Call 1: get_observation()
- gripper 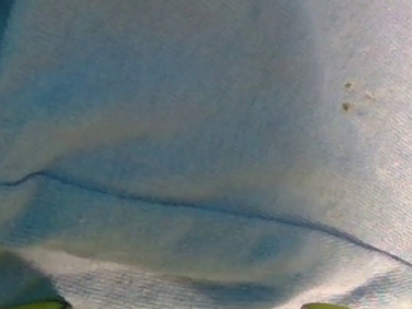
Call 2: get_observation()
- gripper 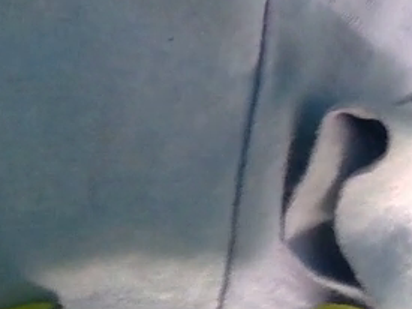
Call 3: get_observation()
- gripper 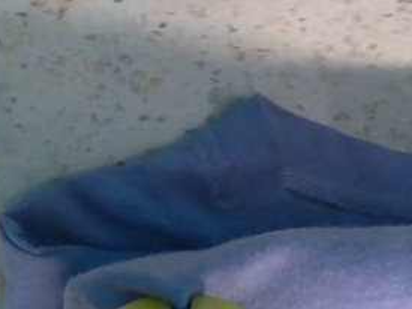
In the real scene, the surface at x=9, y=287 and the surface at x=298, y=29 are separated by 11.0 cm, point to point.
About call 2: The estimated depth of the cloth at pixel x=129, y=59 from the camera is 9.2 cm.
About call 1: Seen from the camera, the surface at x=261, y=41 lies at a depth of 8.8 cm.
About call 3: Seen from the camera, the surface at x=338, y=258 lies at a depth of 13.1 cm.
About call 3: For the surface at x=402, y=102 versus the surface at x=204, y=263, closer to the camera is the surface at x=204, y=263.
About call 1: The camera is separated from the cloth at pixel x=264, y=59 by 8.9 cm.
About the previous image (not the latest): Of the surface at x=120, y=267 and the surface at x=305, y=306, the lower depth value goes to the surface at x=120, y=267.
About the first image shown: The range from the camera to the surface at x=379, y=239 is 11.8 cm.
